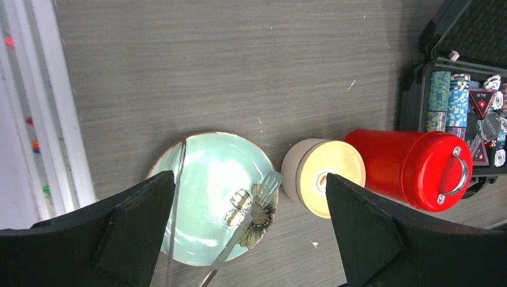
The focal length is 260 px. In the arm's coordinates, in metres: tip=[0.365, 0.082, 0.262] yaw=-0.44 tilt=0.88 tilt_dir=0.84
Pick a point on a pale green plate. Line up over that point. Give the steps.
Pale green plate: pixel (209, 161)
Where the gripper would land: (200, 151)
Offset right in the picture ≈ 0.015 m
Offset up in the picture ≈ -0.015 m
Picture right, in the arm's axes = (cos(yaw), sin(yaw)) = (cos(-0.44), sin(-0.44)) = (0.905, -0.426)
Picture up, in the arm's axes = (-sin(yaw), cos(yaw)) = (0.426, 0.905)
Move = offset right × picture right + offset up × picture up = 0.015 × (0.905, -0.426) + (-0.015) × (0.426, 0.905) = (0.007, -0.020) m
Goal = tip + move = (0.365, 0.082) + (0.007, -0.020) = (0.372, 0.062) m
Distance to move = √(0.007² + (-0.020)²) = 0.021 m
Already lined up (within 0.02 m)? 0.021 ≥ 0.02, so no
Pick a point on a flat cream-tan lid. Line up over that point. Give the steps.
Flat cream-tan lid: pixel (341, 167)
Where the gripper would land: (200, 151)
Offset right in the picture ≈ 0.201 m
Offset up in the picture ≈ -0.025 m
Picture right, in the arm's axes = (cos(yaw), sin(yaw)) = (cos(-0.44), sin(-0.44)) = (0.905, -0.426)
Picture up, in the arm's axes = (-sin(yaw), cos(yaw)) = (0.426, 0.905)
Move = offset right × picture right + offset up × picture up = 0.201 × (0.905, -0.426) + (-0.025) × (0.426, 0.905) = (0.171, -0.108) m
Goal = tip + move = (0.365, 0.082) + (0.171, -0.108) = (0.536, -0.026) m
Distance to move = √(0.171² + (-0.108)²) = 0.202 m
Already lined up (within 0.02 m)? 0.202 ≥ 0.02, so no
